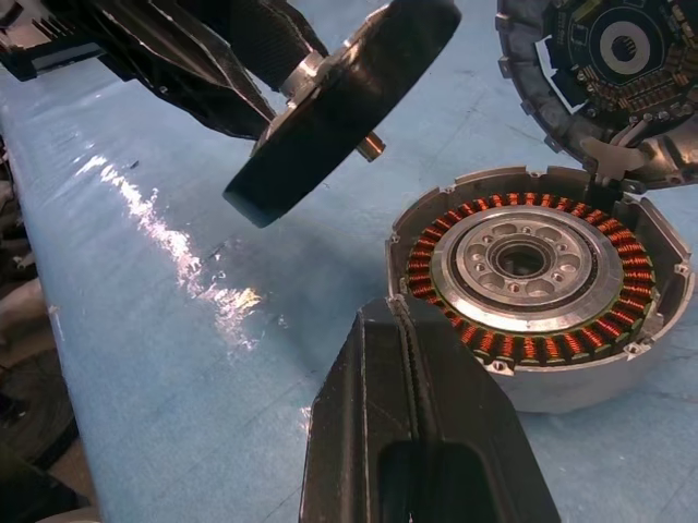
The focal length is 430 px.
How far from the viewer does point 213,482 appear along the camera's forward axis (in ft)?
0.497

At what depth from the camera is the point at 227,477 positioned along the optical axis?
151mm

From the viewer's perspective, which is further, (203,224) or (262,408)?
(203,224)

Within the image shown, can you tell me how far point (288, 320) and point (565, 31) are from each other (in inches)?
6.00

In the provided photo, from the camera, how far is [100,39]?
13.1cm

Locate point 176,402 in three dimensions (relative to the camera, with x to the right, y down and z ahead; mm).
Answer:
(-71, 60, 179)

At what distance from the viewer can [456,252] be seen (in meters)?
0.160

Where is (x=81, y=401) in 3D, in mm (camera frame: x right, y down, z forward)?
(-122, 65, 194)

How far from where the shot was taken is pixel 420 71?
0.095m

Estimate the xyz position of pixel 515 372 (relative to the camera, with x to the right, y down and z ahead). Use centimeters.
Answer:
(4.7, 3.1, 11.9)

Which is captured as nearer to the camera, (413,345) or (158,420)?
(413,345)

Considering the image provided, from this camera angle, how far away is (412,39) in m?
0.092

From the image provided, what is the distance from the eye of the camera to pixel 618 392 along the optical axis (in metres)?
0.125

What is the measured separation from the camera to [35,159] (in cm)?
41.6

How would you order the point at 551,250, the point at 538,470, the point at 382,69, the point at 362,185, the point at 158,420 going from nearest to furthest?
1. the point at 538,470
2. the point at 382,69
3. the point at 551,250
4. the point at 158,420
5. the point at 362,185

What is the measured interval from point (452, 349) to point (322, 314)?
122mm

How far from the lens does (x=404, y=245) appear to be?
17.0cm

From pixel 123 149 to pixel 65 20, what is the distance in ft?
0.887

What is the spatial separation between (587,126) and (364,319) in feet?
0.414

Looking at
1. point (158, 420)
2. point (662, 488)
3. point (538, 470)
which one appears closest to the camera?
point (538, 470)

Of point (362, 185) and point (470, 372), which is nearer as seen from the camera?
point (470, 372)

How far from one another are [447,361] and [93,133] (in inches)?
18.29

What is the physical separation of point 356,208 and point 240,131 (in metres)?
0.121
